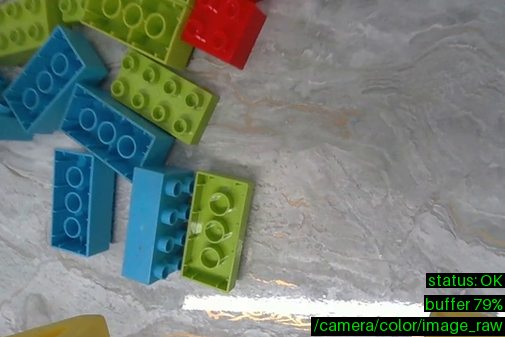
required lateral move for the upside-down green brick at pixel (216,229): left
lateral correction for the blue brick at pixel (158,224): left by 2.2 inches
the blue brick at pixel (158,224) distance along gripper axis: 4.0 inches
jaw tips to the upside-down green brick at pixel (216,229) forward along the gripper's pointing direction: 4.4 inches
